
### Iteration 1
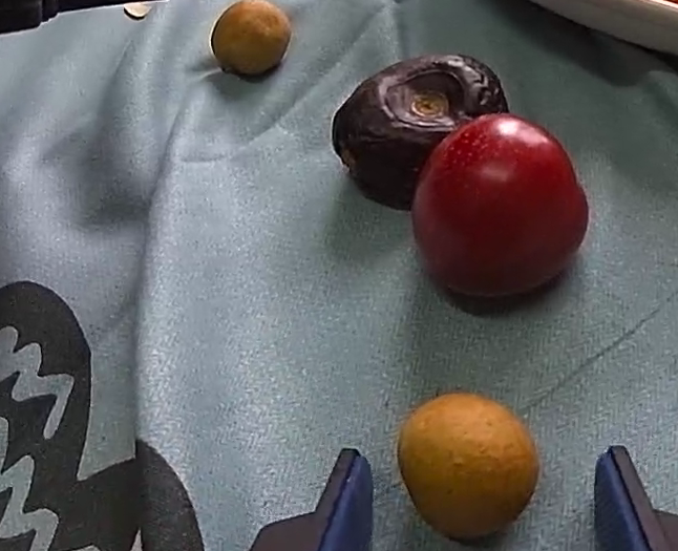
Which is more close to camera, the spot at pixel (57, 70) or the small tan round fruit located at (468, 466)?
small tan round fruit located at (468, 466)

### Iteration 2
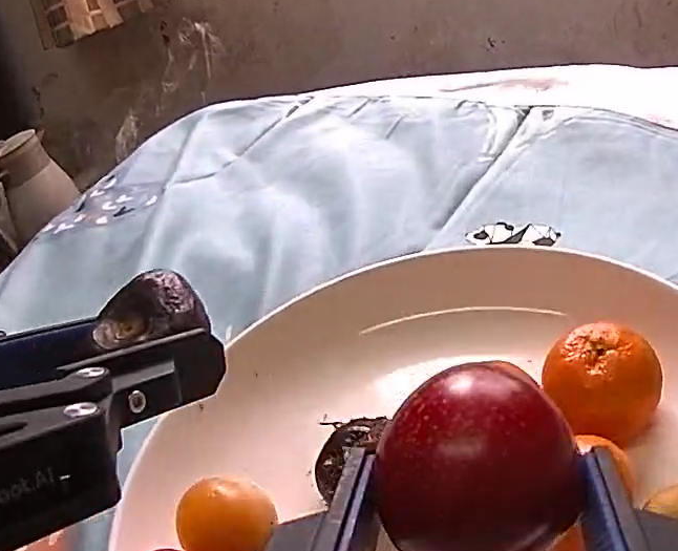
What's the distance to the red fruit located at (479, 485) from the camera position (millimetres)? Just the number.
99
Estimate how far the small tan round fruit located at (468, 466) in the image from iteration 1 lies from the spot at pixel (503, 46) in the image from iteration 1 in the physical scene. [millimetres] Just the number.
149
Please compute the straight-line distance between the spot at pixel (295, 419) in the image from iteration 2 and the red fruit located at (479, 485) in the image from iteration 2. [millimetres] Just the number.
197
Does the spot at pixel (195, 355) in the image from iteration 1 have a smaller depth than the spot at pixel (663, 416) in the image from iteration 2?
Yes.
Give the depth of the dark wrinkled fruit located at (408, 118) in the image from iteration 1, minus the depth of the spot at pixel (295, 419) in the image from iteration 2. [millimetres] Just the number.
-127
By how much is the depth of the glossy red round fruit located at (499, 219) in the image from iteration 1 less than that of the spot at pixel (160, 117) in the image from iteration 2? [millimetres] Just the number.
996
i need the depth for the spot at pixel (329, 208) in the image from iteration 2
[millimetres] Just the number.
439
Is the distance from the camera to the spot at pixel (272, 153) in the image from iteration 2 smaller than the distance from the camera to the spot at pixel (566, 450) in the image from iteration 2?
No.
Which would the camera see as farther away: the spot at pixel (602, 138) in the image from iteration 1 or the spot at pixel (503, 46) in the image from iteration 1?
spot at pixel (503, 46) in the image from iteration 1
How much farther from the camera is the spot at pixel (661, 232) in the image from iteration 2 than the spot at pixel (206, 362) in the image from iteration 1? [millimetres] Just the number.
166
